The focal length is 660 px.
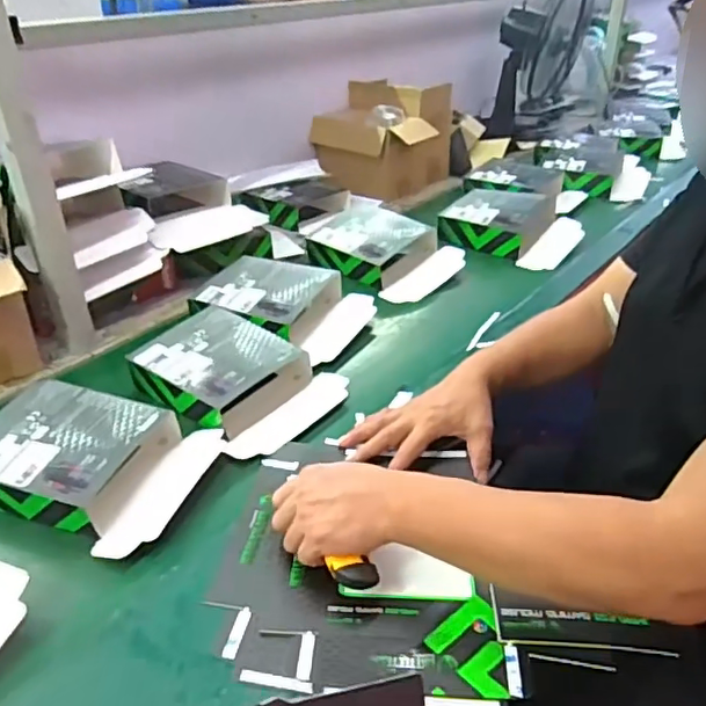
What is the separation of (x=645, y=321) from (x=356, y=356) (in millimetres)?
406

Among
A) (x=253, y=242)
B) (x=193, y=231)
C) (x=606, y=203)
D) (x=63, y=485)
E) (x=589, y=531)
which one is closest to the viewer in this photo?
(x=589, y=531)

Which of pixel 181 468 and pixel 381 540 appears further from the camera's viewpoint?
pixel 181 468

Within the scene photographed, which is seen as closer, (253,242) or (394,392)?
(394,392)

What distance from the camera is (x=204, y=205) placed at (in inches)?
47.81

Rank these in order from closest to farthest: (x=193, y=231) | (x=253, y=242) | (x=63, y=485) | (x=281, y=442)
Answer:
(x=63, y=485) → (x=281, y=442) → (x=193, y=231) → (x=253, y=242)

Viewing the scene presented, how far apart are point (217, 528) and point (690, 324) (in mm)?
528

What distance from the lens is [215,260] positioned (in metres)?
1.237

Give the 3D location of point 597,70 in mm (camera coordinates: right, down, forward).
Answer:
(910, -1051, 2453)

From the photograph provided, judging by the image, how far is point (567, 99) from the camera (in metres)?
2.455

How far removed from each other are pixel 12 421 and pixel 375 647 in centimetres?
47.7

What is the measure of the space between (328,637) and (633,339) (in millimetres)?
479

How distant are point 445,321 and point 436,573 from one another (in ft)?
1.743

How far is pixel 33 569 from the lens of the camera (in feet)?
2.068

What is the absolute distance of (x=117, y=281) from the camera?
1.023 metres

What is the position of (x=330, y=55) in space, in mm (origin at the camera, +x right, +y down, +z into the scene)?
(-53, -725, 1622)

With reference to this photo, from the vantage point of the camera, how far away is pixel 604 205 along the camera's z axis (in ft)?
5.071

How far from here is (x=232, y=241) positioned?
1.223m

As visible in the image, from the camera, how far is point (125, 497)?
0.715 metres

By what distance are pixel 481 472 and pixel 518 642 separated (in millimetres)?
224

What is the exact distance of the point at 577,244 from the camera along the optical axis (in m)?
1.323

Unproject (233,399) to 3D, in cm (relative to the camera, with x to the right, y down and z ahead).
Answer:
(-14.7, 5.7, 81.5)

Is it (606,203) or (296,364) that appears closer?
(296,364)
